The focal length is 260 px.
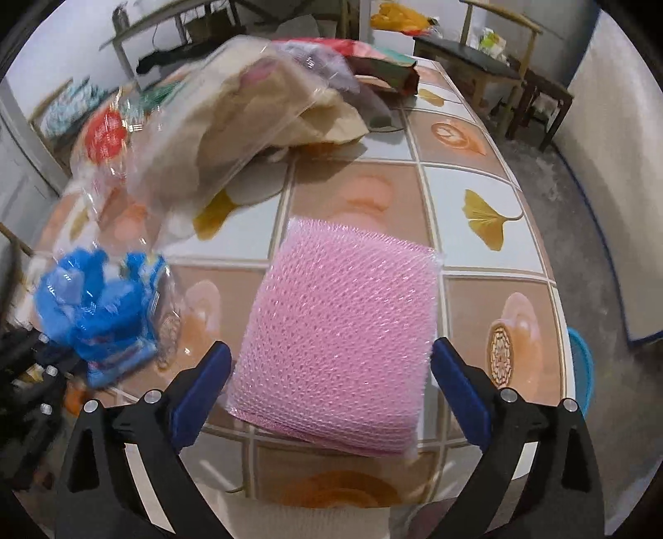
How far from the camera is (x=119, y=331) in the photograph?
0.113 m

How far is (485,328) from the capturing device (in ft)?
0.412

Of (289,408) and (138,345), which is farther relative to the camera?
(138,345)

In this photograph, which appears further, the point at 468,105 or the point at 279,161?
the point at 468,105

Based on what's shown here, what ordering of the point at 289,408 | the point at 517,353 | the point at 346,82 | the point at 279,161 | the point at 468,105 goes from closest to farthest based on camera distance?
1. the point at 289,408
2. the point at 517,353
3. the point at 346,82
4. the point at 279,161
5. the point at 468,105

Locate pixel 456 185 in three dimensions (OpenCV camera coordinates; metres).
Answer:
(0.098, -0.069, 0.172)

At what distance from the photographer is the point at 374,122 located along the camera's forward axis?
0.205 m

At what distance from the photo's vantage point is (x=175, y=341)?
0.129 metres

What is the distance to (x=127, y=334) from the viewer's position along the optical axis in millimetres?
118

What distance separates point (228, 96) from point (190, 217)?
93 millimetres

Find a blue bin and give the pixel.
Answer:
[580,369]

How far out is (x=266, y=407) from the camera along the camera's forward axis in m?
0.097

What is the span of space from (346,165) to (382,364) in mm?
147

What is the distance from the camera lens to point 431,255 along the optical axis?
128 millimetres

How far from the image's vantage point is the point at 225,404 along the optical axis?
0.375 ft

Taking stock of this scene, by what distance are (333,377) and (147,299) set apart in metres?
0.122

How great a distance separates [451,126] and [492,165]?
6.3 cm

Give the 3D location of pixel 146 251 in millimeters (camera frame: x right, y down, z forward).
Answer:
(-139, -17, 158)
